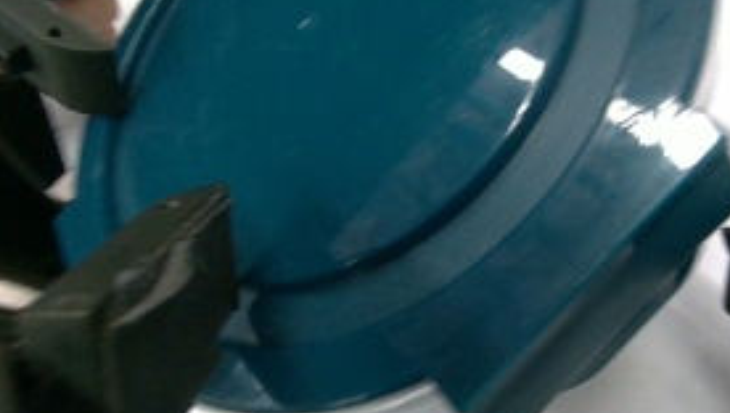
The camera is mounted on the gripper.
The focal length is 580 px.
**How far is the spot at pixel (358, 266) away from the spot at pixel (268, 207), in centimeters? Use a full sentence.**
A straight line from the spot at pixel (358, 266) to the spot at pixel (268, 207) would be 2.2 cm long.

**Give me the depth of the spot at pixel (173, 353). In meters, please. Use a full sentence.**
From where the picture was taken, the spot at pixel (173, 353) is about 0.070 m away.

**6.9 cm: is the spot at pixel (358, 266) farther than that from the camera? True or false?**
True

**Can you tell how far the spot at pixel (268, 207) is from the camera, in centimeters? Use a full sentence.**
The z-distance from the camera to the spot at pixel (268, 207) is 10.5 cm.

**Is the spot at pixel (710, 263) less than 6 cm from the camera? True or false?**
False

